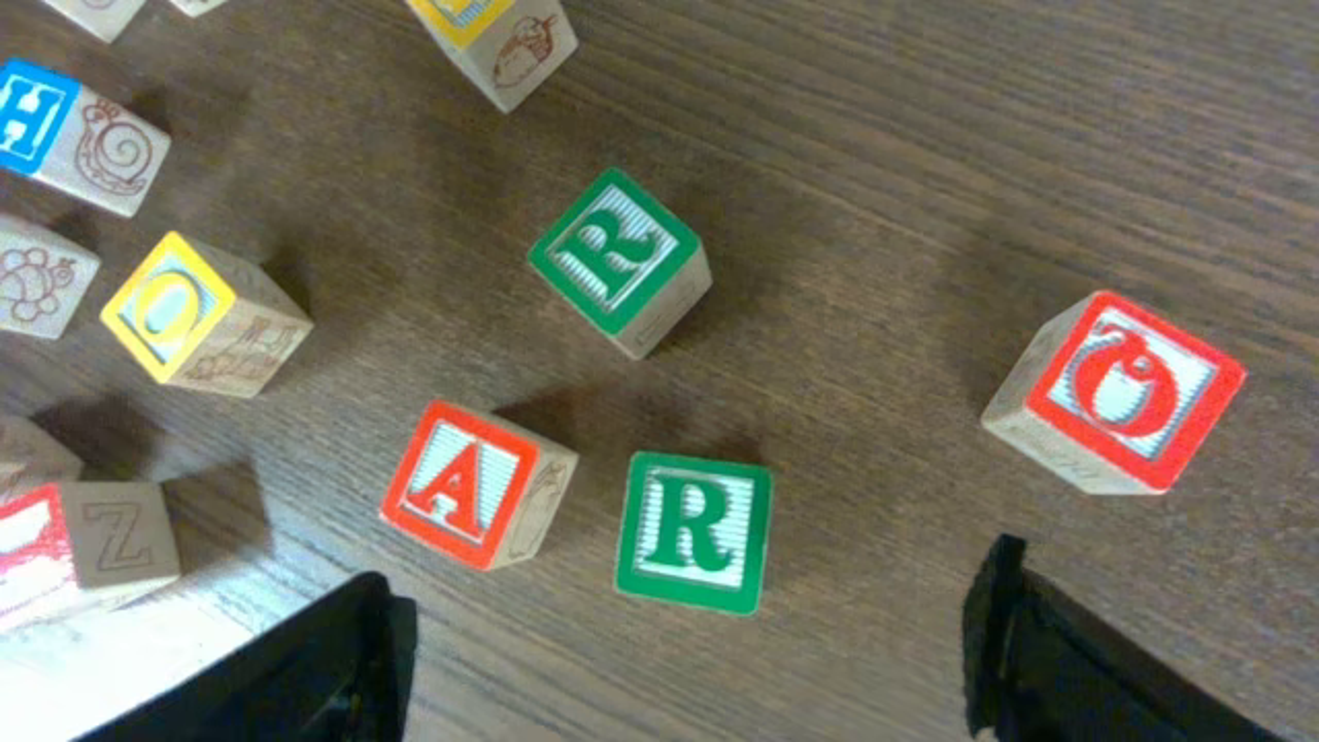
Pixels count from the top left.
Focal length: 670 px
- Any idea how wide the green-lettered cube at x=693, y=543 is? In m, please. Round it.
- About 0.03 m.
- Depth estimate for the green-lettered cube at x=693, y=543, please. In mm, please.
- About 139 mm.
